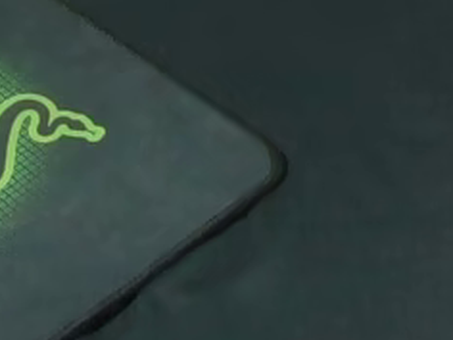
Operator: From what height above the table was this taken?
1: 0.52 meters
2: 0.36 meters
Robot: 2
